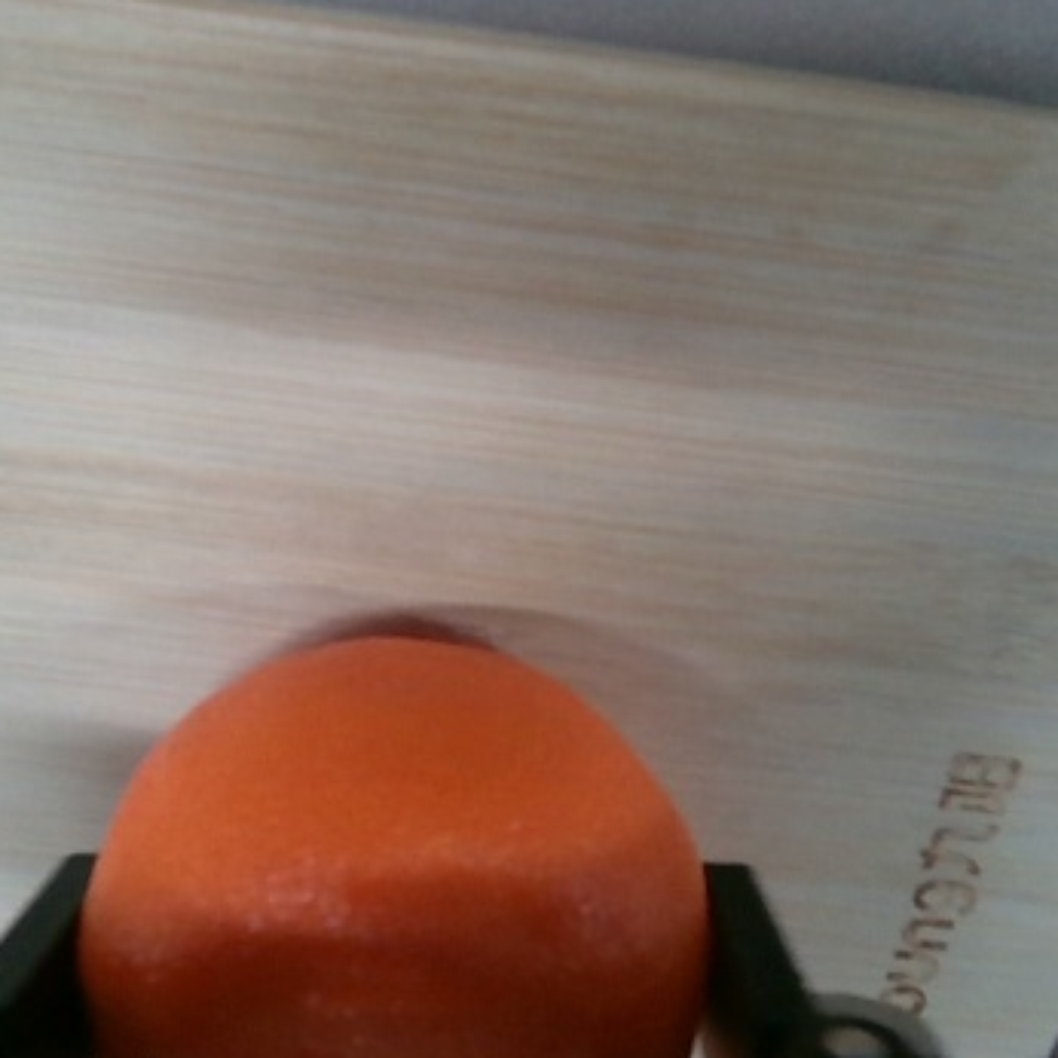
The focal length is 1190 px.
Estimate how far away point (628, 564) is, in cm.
15.6
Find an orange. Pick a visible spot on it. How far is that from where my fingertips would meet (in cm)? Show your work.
Where the fingertips would meet: pixel (409, 947), depth ≈ 16.4 cm
Orange: pixel (395, 912), depth ≈ 11.8 cm
Ahead = object depth − fingertip depth = 11.8 − 16.4 = -4.6 cm
Right of the fingertips ≈ 0.2 cm
Down from the fingertips ≈ -2.1 cm
Total distance = √(ahead² + right² + down²) = √((-4.6)² + 0.2² + (-2.1)²) = 5.1 cm
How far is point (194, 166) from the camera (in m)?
0.138
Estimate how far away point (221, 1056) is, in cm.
11.8
